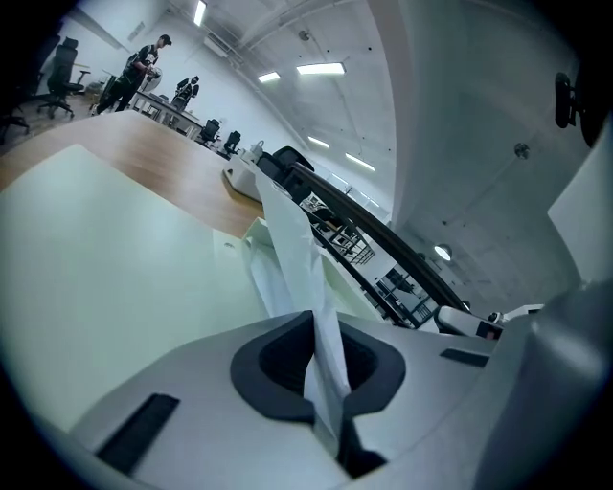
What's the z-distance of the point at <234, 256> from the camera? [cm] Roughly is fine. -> 20 cm
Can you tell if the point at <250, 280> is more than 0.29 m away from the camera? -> nope
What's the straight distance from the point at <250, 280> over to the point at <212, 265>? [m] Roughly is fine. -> 0.06 m
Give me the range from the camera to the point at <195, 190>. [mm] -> 261 mm
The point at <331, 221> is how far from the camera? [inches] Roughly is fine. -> 86 in
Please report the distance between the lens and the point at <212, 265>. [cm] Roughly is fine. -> 16 cm
